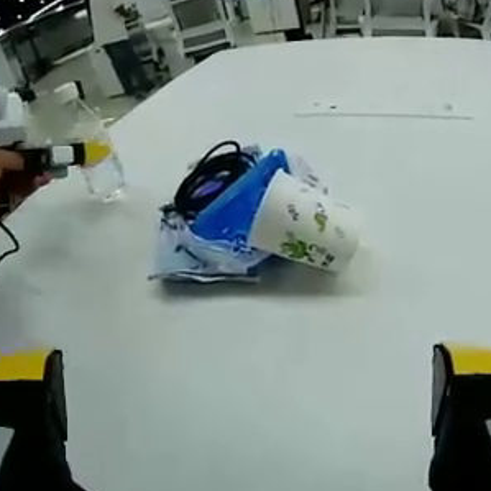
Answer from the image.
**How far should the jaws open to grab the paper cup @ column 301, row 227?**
8.0cm

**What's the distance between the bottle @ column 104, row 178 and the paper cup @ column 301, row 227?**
31.2cm

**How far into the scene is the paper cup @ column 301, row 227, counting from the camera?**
25.5cm

